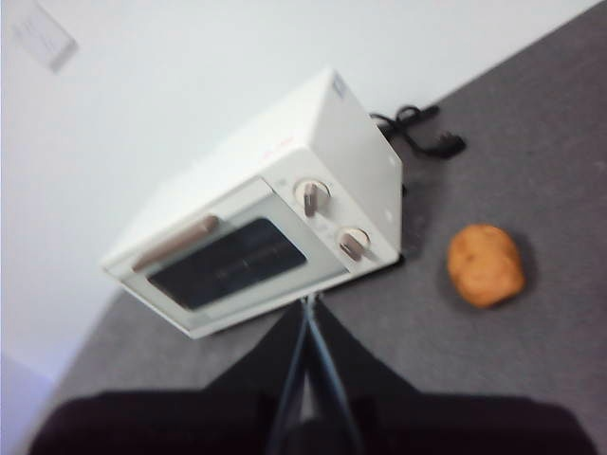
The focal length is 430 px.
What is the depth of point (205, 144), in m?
0.89
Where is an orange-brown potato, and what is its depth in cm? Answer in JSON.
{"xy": [484, 261], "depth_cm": 36.9}
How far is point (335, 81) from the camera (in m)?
0.52
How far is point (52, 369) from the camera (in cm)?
128.2
